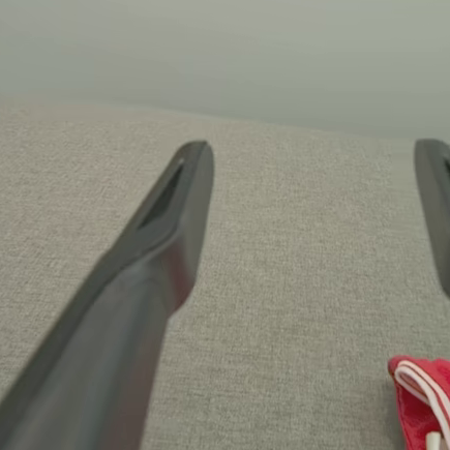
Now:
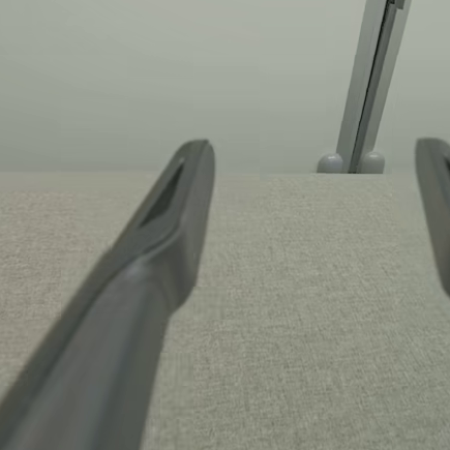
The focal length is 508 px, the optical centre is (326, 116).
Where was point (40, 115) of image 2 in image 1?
[216, 77]
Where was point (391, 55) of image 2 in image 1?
out of view
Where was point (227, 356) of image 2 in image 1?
[390, 248]
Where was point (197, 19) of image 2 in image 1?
[353, 5]
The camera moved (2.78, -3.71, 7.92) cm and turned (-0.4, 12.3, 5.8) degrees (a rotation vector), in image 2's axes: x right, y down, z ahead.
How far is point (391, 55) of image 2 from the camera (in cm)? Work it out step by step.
Same point in image 1: out of view, so can't triangulate
Depth by eye ~ 73.7 cm
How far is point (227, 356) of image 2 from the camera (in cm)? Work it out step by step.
Same point in image 1: (390, 248)
Lens distortion: small
With the camera's turn undone = (390, 248) rotated by (0.4, -12.3, -5.8) degrees = (293, 242)
Shift in y = 242 - 356 = -114 px
Pixels from centre = 242 - 116 = 126 px
Depth = (focal length * move down - pixels from centre * move ahead) / shift = (508 * (-3.71) - 126 * 7.92) / (-114) = (-1884.68 - 997.92) / (-114) = -2882.6 / (-114) = 25.3 cm
